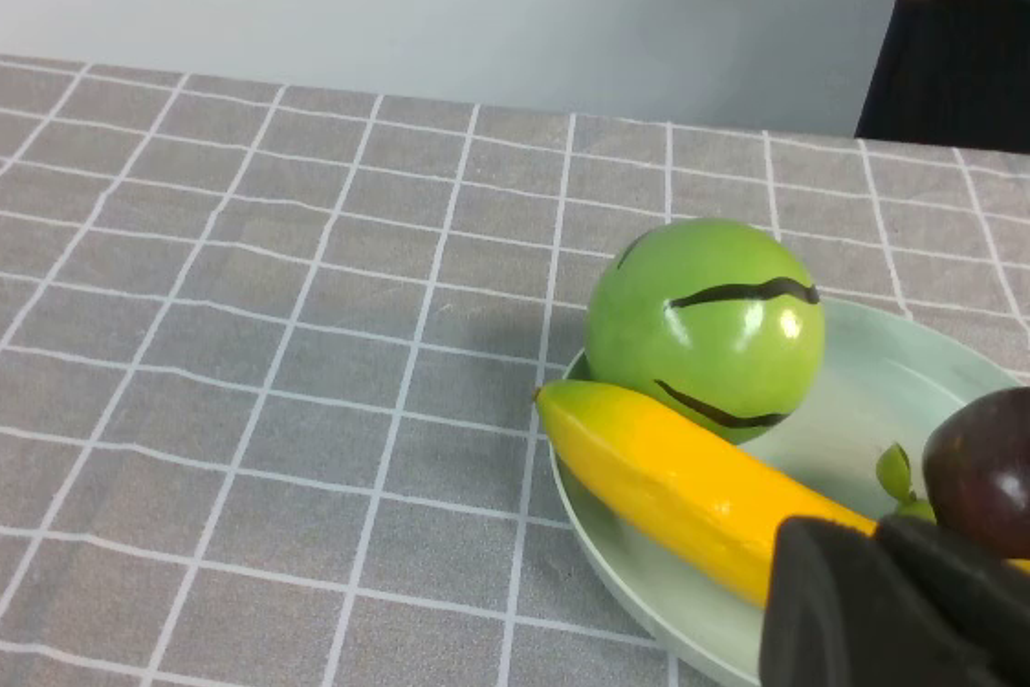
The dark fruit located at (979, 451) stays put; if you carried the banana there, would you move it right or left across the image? right
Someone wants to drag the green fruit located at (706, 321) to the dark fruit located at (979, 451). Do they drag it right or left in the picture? right
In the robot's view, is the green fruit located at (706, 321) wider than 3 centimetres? yes
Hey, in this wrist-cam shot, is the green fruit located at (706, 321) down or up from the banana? up
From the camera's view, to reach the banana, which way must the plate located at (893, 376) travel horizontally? left
